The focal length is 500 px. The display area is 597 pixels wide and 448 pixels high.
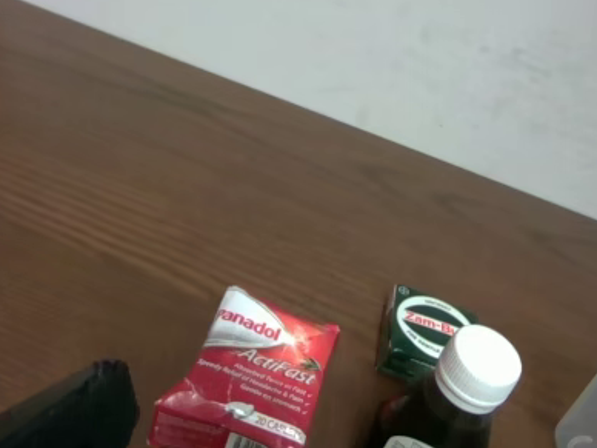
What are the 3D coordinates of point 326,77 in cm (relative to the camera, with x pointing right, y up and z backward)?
(3.6, 17.8, -60.5)

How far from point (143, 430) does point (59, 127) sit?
301 mm

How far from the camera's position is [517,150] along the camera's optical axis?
58.0 centimetres

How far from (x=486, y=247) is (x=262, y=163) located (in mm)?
233

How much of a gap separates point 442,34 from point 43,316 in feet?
1.541

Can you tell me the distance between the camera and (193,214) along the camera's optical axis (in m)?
0.402

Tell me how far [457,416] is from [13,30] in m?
0.629

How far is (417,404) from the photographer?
0.211 m

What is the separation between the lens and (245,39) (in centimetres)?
61.1

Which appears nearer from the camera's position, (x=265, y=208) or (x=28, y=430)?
(x=28, y=430)

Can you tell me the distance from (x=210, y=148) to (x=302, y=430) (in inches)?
12.52

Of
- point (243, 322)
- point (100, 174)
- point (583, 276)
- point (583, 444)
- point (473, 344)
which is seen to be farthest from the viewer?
point (583, 276)

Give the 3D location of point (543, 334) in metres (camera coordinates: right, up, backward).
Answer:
(0.199, -0.090, -0.387)

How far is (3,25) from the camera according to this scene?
23.65 inches

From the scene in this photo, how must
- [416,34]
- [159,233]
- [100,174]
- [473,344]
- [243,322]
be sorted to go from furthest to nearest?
1. [416,34]
2. [100,174]
3. [159,233]
4. [243,322]
5. [473,344]

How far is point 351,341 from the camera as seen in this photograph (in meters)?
0.334

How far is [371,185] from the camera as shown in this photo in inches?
20.18

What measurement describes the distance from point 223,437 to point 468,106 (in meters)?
0.473

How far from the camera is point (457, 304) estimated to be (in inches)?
15.49

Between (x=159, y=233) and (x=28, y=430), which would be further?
(x=159, y=233)

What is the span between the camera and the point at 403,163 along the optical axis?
0.575m

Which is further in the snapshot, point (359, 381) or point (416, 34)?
point (416, 34)

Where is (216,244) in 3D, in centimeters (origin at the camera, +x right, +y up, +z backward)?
(-5.9, -1.4, -37.9)
